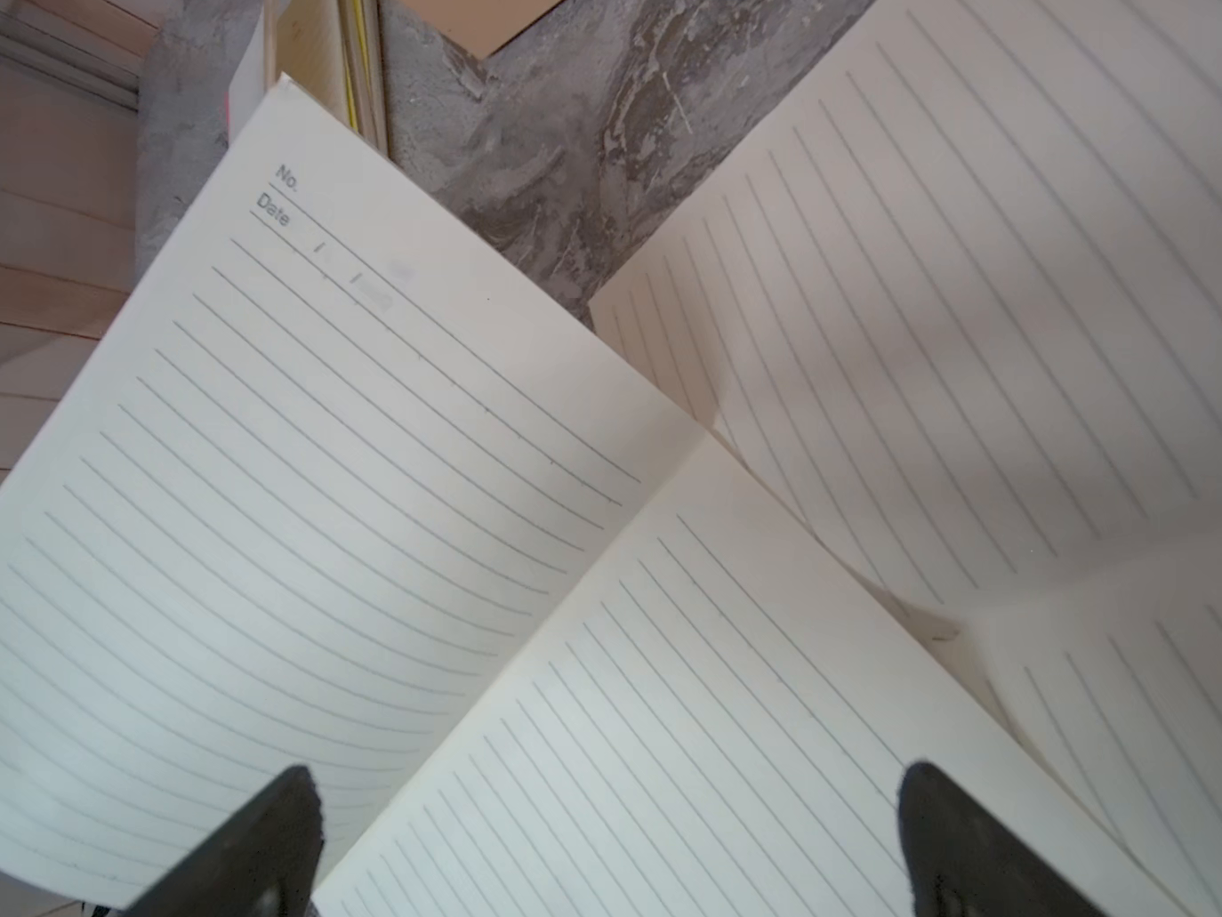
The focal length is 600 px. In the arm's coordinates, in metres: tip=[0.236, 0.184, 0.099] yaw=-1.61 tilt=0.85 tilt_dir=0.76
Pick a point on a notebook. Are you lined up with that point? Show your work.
Notebook: at (1071, 300)
Spot straight below the gripper: (817, 687)
Error right in the image: about 0.059 m
Error up in the image: about 0.088 m
Image right, in the arm's axes = (cos(yaw), sin(yaw)) = (cos(-1.61), sin(-1.61)) = (-0.039, -0.999)
Image up, in the arm's axes = (-sin(yaw), cos(yaw)) = (0.999, -0.039)
Move = error right * image right + error up * image up = 0.059 * (-0.039, -0.999) + 0.088 * (0.999, -0.039) = (0.086, -0.062) m
Goal = tip + move = (0.236, 0.184) + (0.086, -0.062) = (0.322, 0.122) m
Length of the move = sqrt(0.086^2 + (-0.062)^2) = 0.106 m
Lined up (within 0.02 m)? 0.106 >= 0.02, so no
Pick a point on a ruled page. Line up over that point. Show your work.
Ruled page: at (341, 459)
Spot straight below the gripper: (817, 687)
Error right in the image: about -0.095 m
Error up in the image: about 0.055 m
Image right, in the arm's axes = (cos(yaw), sin(yaw)) = (cos(-1.61), sin(-1.61)) = (-0.039, -0.999)
Image up, in the arm's axes = (-sin(yaw), cos(yaw)) = (0.999, -0.039)
Move = error right * image right + error up * image up = -0.095 * (-0.039, -0.999) + 0.055 * (0.999, -0.039) = (0.059, 0.093) m
Goal = tip + move = (0.236, 0.184) + (0.059, 0.093) = (0.295, 0.277) m
Length of the move = sqrt(0.059^2 + 0.093^2) = 0.110 m
Lined up to begin with (within 0.02 m)? 0.110 >= 0.02, so no
